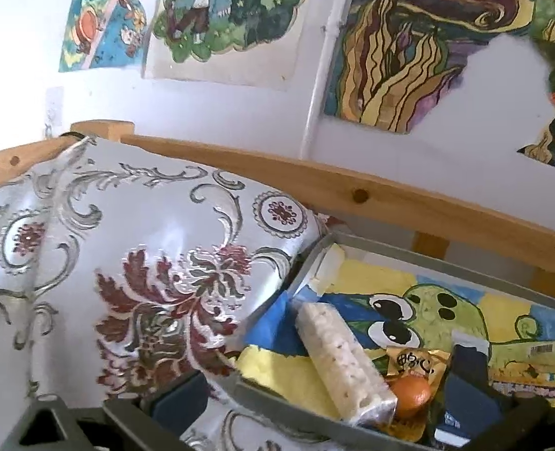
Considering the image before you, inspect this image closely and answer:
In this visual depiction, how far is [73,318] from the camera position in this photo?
0.851ft

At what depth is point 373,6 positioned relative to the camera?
458 mm

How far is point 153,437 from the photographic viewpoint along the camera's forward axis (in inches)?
2.72

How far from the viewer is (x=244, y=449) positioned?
0.692 ft

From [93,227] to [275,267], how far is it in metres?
0.18

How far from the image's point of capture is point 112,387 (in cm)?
25.5

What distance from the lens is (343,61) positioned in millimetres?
492

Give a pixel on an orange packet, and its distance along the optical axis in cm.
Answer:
(417,377), 26.6 cm

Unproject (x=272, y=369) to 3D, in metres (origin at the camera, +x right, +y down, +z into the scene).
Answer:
(-0.006, 0.117, 0.288)

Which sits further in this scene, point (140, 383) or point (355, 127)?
point (355, 127)

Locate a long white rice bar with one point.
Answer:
[344,362]

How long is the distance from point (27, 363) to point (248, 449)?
0.641 feet

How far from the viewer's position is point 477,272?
1.336 feet

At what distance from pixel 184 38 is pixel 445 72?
1.331 feet

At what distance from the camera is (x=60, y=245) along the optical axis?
11.51 inches

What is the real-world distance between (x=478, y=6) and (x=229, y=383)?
57.0 cm

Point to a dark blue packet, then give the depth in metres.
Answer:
(467, 394), 0.098 metres

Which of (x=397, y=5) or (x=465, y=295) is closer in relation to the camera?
(x=465, y=295)

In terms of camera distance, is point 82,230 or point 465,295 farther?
point 465,295

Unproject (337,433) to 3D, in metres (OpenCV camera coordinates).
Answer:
(0.040, 0.148, 0.234)

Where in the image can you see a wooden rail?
[374, 196]
